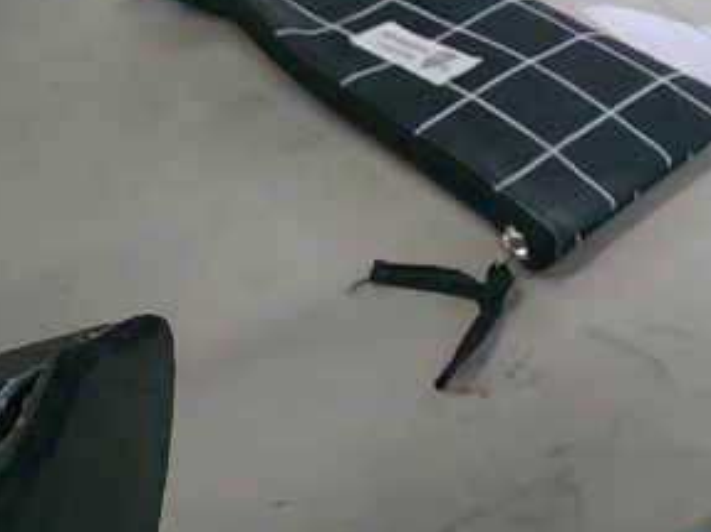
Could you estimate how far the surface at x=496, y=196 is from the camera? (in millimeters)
309 mm

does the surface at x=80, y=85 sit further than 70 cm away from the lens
no

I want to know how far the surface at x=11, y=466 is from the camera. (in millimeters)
68 mm

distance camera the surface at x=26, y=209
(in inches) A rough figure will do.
13 in

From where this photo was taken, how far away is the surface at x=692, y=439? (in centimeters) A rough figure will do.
26 cm

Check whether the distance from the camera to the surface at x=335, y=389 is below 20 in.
yes

